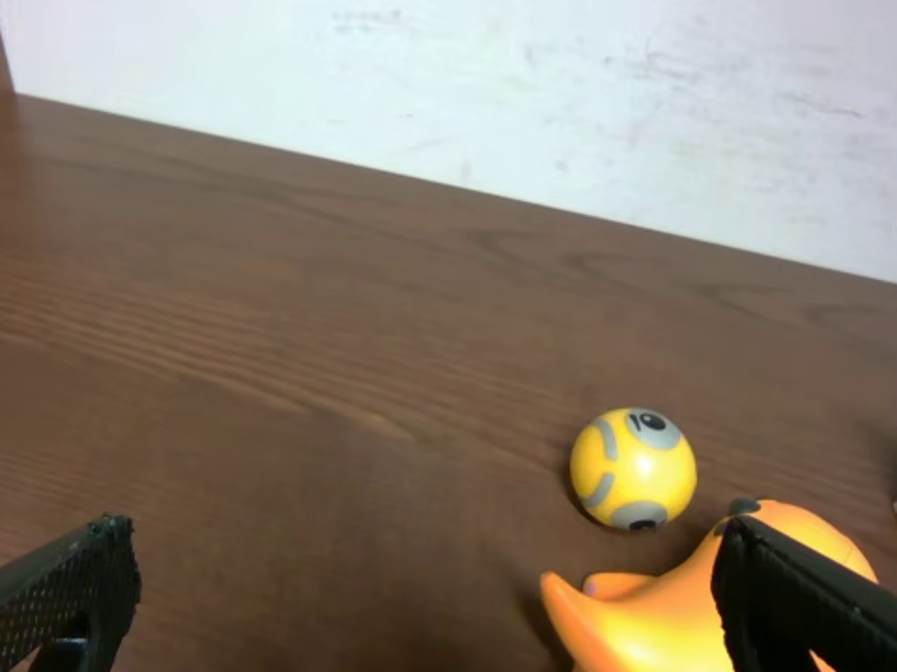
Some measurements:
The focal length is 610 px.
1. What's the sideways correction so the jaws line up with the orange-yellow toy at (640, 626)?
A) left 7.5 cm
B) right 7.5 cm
B
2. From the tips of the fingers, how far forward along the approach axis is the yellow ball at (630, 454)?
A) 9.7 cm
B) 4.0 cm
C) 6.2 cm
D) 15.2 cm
D
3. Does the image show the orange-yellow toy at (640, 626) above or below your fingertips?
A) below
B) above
A
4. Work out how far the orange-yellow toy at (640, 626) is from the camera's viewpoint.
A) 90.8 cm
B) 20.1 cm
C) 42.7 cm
B
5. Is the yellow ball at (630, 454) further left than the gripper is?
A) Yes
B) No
B
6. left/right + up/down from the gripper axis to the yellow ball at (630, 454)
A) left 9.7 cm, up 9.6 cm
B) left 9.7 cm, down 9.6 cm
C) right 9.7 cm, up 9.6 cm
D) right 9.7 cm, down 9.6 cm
D
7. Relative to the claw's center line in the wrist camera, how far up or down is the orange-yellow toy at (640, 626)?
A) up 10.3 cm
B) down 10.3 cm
B
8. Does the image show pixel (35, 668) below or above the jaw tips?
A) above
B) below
B
